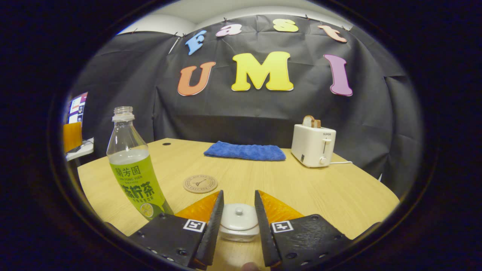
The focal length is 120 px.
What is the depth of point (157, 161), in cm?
36.9
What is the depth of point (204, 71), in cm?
68.8
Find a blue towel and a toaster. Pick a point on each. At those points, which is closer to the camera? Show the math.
Blue towel: pixel (244, 151), depth ≈ 52.3 cm
Toaster: pixel (313, 145), depth ≈ 36.7 cm
Comparison: 36.7 < 52.3
Closer to the camera: toaster
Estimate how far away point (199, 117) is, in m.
0.710
